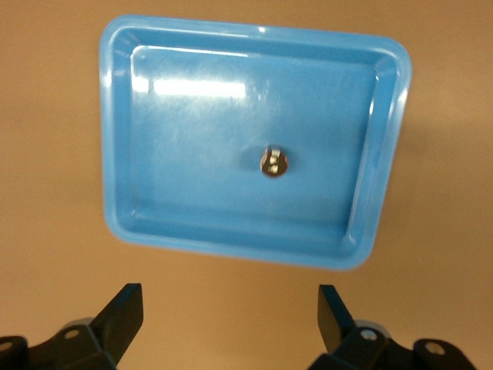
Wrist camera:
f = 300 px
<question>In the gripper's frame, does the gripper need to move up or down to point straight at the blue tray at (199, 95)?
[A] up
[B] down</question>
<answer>A</answer>
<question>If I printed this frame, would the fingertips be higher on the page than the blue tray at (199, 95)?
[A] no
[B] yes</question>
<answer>A</answer>
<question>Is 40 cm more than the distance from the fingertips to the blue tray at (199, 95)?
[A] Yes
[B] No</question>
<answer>A</answer>
